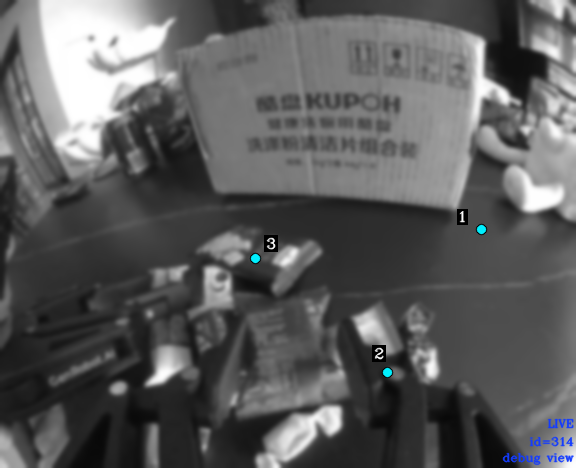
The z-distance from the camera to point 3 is 16.3 cm.
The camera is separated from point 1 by 17.2 cm.
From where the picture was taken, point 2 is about 6.9 cm away.
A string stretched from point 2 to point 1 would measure 17.9 cm.
